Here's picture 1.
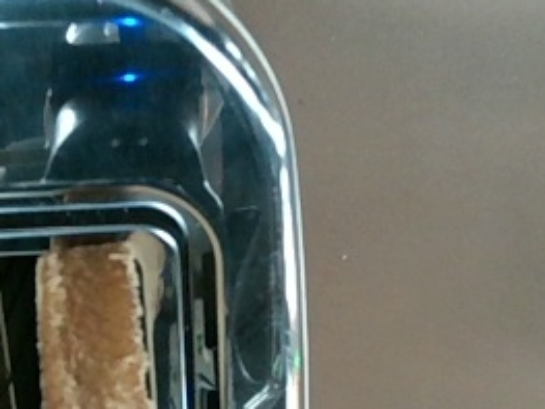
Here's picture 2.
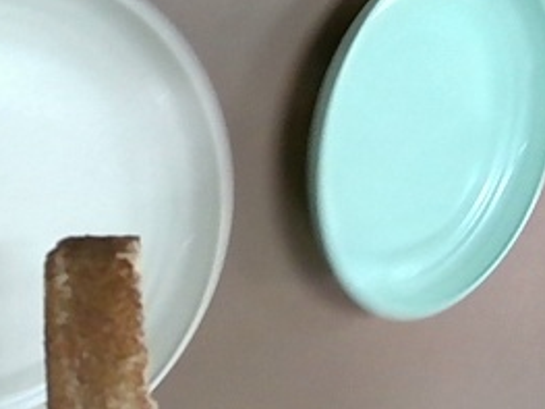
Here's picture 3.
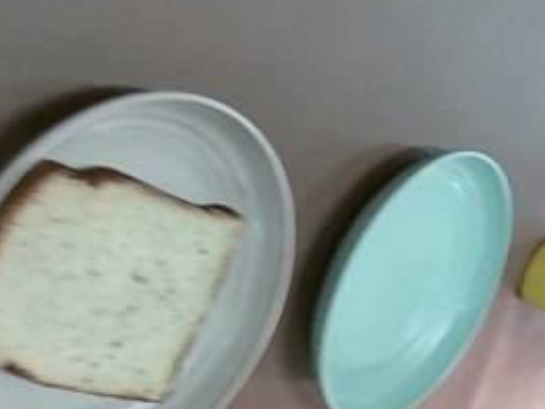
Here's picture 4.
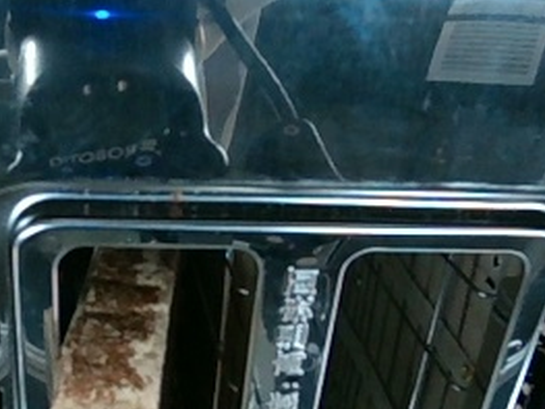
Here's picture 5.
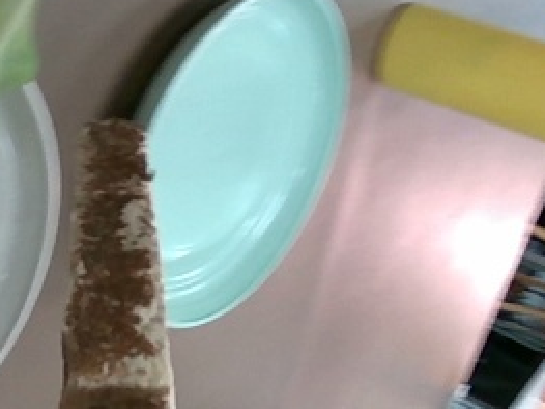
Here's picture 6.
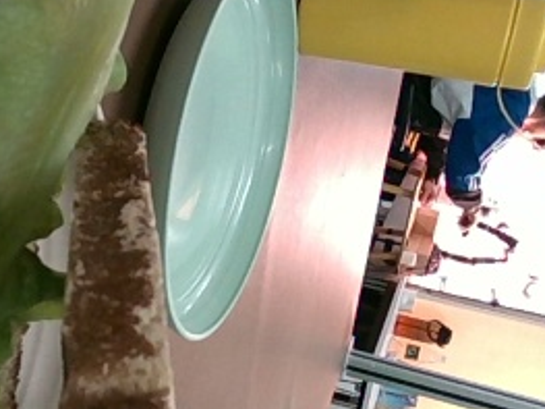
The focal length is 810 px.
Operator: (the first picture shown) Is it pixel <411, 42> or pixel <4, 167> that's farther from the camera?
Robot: Pixel <411, 42>
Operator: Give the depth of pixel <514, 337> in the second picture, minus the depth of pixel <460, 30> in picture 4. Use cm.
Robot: 47.1 centimetres
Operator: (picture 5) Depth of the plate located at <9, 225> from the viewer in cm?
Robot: 33.1 centimetres
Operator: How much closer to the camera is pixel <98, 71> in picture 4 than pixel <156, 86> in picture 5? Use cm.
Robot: 26.0 centimetres
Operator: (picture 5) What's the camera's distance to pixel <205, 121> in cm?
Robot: 44.9 centimetres
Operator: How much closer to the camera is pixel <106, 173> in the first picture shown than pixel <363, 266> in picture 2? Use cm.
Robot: 30.7 centimetres
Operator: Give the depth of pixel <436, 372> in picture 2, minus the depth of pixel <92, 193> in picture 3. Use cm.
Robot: 20.1 centimetres
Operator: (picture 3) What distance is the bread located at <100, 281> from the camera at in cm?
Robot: 36.5 centimetres
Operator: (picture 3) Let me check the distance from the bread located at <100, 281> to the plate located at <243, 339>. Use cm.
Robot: 10.5 centimetres
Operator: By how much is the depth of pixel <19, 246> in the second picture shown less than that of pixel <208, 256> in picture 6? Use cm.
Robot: 16.8 centimetres
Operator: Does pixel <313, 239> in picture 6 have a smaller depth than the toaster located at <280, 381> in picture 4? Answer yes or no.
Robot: No
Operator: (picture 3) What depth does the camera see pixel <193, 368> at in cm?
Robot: 42.9 centimetres
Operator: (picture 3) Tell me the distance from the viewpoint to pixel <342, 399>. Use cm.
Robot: 54.6 centimetres
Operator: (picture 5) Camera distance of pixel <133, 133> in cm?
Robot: 19.5 centimetres
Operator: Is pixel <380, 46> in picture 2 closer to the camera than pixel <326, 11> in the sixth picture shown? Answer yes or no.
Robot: Yes
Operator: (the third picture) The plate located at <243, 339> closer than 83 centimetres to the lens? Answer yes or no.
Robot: Yes
